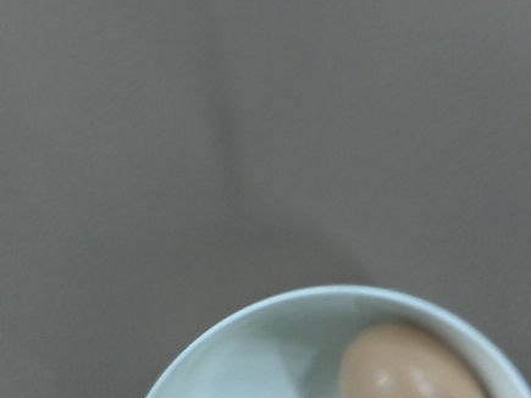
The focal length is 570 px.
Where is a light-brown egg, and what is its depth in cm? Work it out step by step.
Position in the image: (410, 394)
Opposite edges: (339, 387), (481, 387)
Size in pixels = 481 - 339 = 142 px
Real size ≈ 4.2 cm
Distance from the camera = focal length * real size / size in pixels = 570 * 4.2 / 142 = 16.9 cm
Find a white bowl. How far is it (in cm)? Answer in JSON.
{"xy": [250, 386], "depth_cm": 19.3}
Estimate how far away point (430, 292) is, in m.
0.202
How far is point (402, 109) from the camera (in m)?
0.204
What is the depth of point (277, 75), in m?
0.202
